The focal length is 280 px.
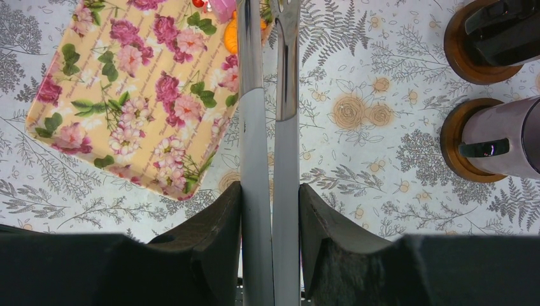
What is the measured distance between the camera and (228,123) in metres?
0.33

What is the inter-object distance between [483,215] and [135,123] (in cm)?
46.3

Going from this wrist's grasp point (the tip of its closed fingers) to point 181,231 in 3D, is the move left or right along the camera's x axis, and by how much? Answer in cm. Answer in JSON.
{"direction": "left", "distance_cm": 2.6}

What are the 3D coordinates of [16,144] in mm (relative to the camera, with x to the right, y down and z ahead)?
(-307, -14, 326)

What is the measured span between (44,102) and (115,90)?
81mm

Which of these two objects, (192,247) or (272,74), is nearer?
(192,247)

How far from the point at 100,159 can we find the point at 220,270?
0.31 metres

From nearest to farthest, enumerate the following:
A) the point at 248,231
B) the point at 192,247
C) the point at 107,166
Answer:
the point at 192,247, the point at 248,231, the point at 107,166

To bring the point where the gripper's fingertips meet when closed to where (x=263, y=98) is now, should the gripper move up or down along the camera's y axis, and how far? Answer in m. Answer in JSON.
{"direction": "up", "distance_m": 0.048}

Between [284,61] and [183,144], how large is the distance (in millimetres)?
224

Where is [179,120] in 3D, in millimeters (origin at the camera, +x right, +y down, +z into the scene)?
(-113, -44, 334)

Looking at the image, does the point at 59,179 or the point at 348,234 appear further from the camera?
the point at 59,179

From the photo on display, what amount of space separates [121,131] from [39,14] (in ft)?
0.56

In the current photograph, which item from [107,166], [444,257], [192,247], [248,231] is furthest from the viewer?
[107,166]

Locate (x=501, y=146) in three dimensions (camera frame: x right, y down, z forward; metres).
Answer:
(0.230, -0.009, 0.274)

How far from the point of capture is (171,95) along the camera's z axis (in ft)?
1.09

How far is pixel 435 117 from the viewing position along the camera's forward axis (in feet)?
1.17

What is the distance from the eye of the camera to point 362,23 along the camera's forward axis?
351 mm

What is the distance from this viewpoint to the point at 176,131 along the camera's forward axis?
1.095 ft

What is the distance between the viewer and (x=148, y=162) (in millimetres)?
332

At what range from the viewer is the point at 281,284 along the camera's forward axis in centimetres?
12.2

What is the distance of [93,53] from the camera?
327 millimetres

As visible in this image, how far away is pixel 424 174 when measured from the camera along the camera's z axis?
0.36m

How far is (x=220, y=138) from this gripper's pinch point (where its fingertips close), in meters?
0.19

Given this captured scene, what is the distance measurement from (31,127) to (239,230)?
1.077 feet

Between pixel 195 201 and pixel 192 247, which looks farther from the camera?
pixel 195 201

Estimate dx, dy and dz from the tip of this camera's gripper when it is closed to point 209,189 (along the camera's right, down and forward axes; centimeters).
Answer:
(-7.8, 2.2, 19.1)
